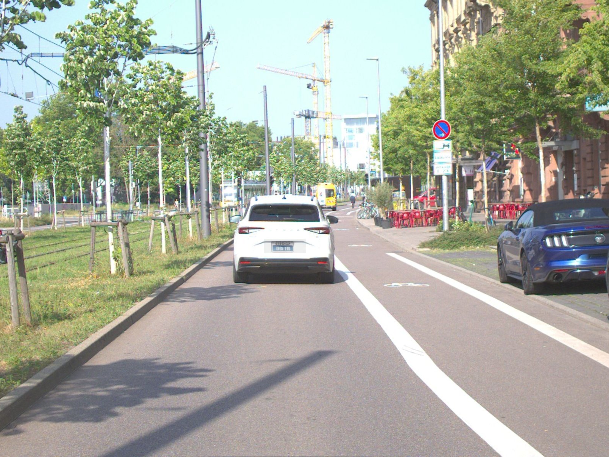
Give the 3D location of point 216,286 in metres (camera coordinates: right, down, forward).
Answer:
(-1.40, 0.92, 20.76)

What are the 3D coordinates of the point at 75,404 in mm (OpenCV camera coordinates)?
(-1674, 1273, 9492)

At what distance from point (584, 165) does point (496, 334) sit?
41.2 m

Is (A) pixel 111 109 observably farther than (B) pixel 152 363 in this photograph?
Yes

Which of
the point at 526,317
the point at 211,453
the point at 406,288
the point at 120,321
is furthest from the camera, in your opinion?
the point at 406,288

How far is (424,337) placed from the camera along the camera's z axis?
45.5 feet

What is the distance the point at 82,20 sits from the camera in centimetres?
2367

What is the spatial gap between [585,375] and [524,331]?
11.0 feet

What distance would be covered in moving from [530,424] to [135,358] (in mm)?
4481

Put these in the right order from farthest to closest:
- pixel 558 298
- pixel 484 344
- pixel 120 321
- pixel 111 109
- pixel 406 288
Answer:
pixel 111 109, pixel 406 288, pixel 558 298, pixel 120 321, pixel 484 344

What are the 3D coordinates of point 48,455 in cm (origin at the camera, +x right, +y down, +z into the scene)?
(-152, 133, 770)

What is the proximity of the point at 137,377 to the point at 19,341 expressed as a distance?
2218mm

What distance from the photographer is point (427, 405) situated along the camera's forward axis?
382 inches

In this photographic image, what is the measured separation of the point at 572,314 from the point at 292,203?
713 cm

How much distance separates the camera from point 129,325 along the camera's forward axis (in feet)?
47.8

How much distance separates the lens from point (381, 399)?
10.0 meters

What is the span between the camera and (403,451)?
7939 mm

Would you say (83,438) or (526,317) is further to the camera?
(526,317)

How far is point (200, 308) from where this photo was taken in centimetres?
1708

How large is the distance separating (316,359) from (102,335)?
7.59ft

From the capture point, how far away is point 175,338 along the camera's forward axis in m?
13.6

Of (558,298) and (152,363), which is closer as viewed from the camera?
(152,363)

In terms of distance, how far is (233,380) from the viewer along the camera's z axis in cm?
1076
